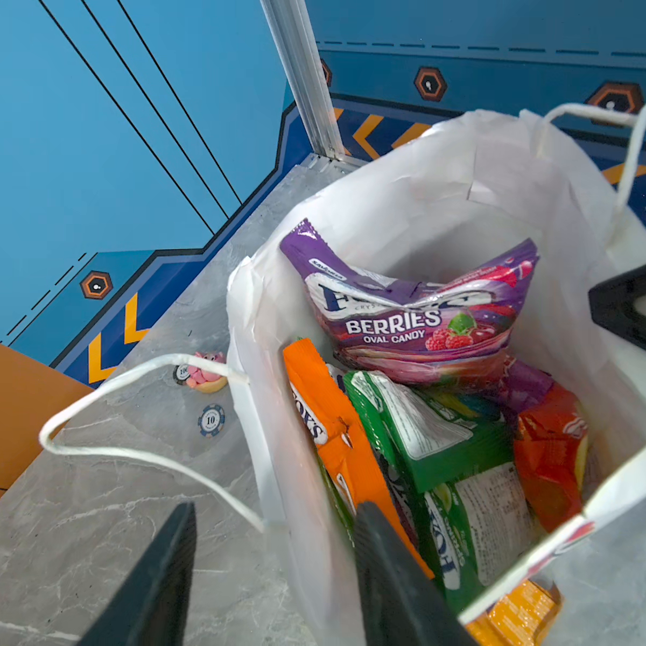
<question>Distance check: which is farther from the gripper's fingertips, the purple packet at (415, 313) or the paper bag at (442, 184)?
(a) the purple packet
(b) the paper bag</question>
<answer>b</answer>
<question>hey, in this photo is the paper bag at (442, 184) on the left or right side of the orange packet at (335, 442)?
(a) left
(b) right</question>
<answer>b</answer>
<question>To reach the orange packet at (335, 442) in this image, which way should the paper bag at (442, 184) go vertically?
(a) up
(b) down</question>
<answer>b</answer>
